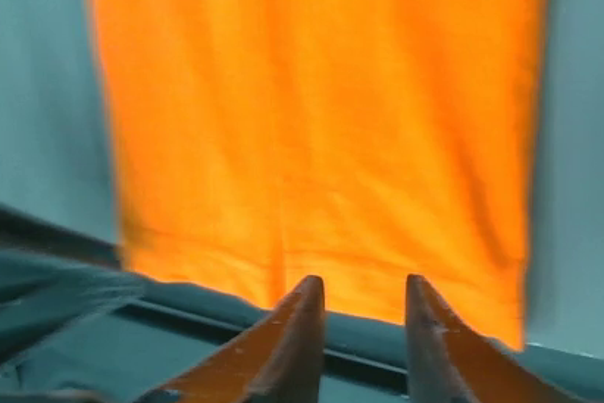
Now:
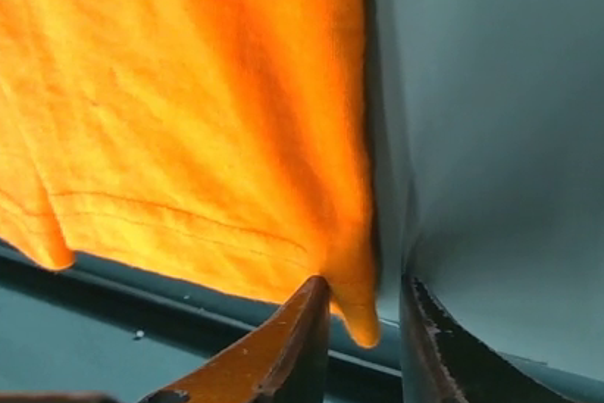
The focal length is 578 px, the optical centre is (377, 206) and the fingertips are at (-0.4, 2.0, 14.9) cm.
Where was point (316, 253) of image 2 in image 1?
[488, 286]
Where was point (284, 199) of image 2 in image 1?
[468, 249]
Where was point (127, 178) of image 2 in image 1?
[346, 240]
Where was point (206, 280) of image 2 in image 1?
[393, 312]
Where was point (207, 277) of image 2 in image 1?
[395, 309]
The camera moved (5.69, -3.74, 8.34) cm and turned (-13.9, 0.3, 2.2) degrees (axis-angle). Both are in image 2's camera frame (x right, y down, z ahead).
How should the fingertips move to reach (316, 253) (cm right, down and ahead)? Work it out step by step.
Match in image 1: (488, 286)
Lens distortion: small
Without the rotation = (488, 286) rotated by (13.9, -0.3, -2.2) degrees = (485, 141)
Parallax in x = 485 - 316 = 169 px
Pixels from centre = 485 - 377 = 108 px
Depth = (focal length * move right - pixels from centre * move ahead) / parallax = (578 * 5.69 - 108 * 8.34) / 169 = (3288.82 - 900.72) / 169 = 2388.1 / 169 = 14.1 cm
Right of the camera = (x - centre x) * depth / focal length = (316 - 377) * 14.1 / 578 = -1.5 cm
Down from the camera = (y - centre y) * depth / focal length = (253 - 206) * 14.1 / 578 = 1.1 cm
Offset = (right, down, depth) - fingertips = (-1.5, 1.1, 14.1) - (-0.4, 2.0, 14.9) = (-1.1, -0.9, -0.8) cm
Would closing now pinch that exact spot? maybe
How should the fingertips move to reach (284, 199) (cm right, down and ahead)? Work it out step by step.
Match in image 1: (468, 249)
Lens distortion: small
Without the rotation = (468, 249) rotated by (13.9, -0.3, -2.2) degrees = (465, 104)
Parallax in x = 465 - 284 = 181 px
Pixels from centre = 465 - 377 = 88 px
Depth = (focal length * move right - pixels from centre * move ahead) / parallax = (578 * 5.69 - 88 * 8.34) / 181 = (3288.82 - 733.92) / 181 = 2554.9 / 181 = 14.1 cm
Right of the camera = (x - centre x) * depth / focal length = (284 - 377) * 14.1 / 578 = -2.3 cm
Down from the camera = (y - centre y) * depth / focal length = (199 - 206) * 14.1 / 578 = -0.2 cm
Offset = (right, down, depth) - fingertips = (-2.3, -0.2, 14.1) - (-0.4, 2.0, 14.9) = (-1.9, -2.2, -0.8) cm
Would closing now pinch that exact spot? no
